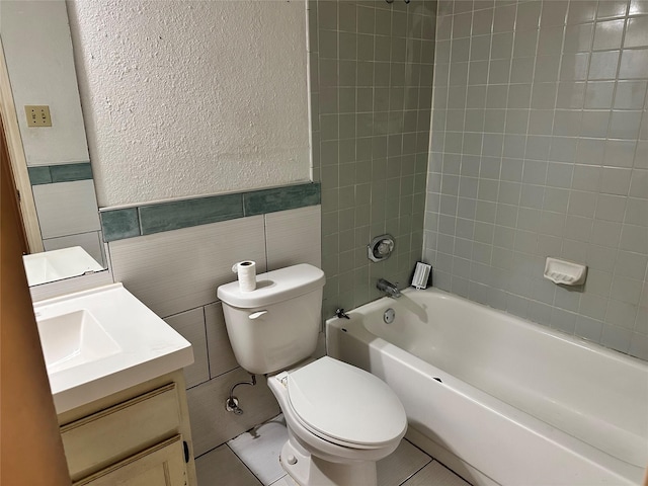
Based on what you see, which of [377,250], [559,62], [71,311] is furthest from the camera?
[377,250]

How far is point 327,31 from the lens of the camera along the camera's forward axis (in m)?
1.79

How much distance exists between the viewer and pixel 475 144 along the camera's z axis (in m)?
2.15

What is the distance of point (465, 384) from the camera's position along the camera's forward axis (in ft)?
5.51

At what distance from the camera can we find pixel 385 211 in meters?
2.22

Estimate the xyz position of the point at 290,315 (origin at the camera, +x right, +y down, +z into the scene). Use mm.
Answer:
(-126, 269, 1679)

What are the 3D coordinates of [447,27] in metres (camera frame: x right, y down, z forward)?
(0.58, -1.02, 2.15)

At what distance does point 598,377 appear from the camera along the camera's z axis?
73.3 inches

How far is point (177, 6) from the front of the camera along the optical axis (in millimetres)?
1426

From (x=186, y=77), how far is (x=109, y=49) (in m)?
0.24

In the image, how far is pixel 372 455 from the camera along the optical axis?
1.35m

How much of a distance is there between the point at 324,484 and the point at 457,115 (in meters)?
1.72

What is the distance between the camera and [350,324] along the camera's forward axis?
6.89 ft

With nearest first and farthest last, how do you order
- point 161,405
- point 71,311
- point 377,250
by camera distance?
point 161,405
point 71,311
point 377,250

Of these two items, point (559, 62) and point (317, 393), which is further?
point (559, 62)

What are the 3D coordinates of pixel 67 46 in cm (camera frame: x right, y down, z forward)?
(-71, -55, 126)

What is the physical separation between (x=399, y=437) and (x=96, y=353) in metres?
0.90

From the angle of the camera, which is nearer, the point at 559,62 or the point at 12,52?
the point at 12,52

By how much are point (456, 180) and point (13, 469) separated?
2222mm

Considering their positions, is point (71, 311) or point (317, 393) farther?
point (317, 393)

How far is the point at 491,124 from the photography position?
208cm

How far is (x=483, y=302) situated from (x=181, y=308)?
146cm

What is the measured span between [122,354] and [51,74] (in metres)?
0.80
